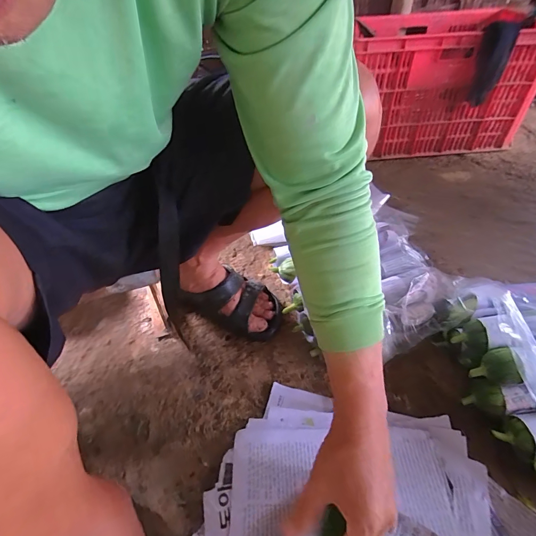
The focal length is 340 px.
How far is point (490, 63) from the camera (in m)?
0.943
